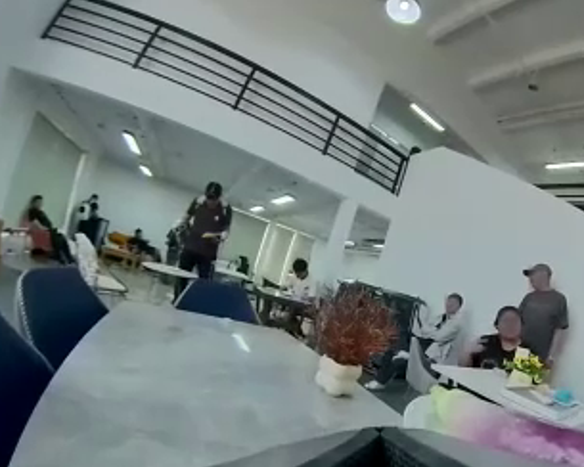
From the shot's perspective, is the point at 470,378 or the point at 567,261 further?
the point at 567,261

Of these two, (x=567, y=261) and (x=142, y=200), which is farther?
(x=142, y=200)

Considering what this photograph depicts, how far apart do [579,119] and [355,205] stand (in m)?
5.553

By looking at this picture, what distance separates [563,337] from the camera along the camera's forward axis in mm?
1767

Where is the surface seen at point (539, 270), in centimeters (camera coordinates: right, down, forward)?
(222.9, 26.4, 202.0)

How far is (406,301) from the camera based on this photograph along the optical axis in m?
3.152

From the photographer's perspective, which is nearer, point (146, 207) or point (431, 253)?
point (431, 253)

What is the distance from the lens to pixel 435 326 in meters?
2.856

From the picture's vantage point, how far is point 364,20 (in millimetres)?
4894

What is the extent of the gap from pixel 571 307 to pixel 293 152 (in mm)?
4107

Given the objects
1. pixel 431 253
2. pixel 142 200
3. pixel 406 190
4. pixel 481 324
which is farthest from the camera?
pixel 142 200

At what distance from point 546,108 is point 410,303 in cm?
586.5

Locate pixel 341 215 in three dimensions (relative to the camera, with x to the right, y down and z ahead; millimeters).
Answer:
(799, -310, 4757)

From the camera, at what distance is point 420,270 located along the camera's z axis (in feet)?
12.235

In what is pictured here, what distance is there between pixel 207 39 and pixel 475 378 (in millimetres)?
5211

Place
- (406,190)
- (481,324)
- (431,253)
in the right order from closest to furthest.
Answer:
(481,324)
(431,253)
(406,190)

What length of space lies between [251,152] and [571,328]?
14.534 ft

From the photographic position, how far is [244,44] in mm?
4357

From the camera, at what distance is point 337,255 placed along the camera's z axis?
186.44 inches

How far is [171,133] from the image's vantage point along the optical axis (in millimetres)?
5013

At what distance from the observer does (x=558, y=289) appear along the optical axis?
198.9 cm

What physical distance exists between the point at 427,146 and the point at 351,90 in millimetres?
2551

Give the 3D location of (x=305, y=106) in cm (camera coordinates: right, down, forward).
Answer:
(14.9, -199.2, 454.0)
